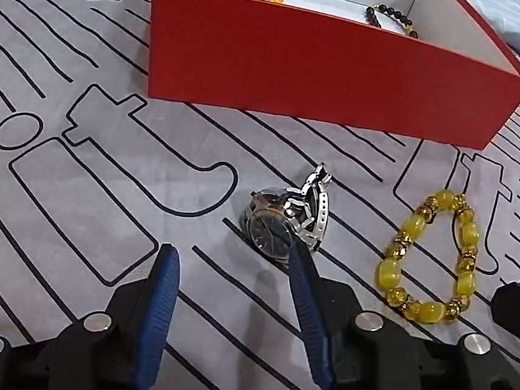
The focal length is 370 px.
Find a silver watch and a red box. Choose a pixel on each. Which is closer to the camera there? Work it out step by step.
Silver watch: pixel (273, 214), depth ≈ 14.5 cm
Red box: pixel (310, 57), depth ≈ 16.7 cm
Depths: 14.5 < 16.7
Closer: silver watch
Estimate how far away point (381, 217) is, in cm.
16.9
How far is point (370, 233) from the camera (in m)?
0.162
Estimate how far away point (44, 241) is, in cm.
13.1
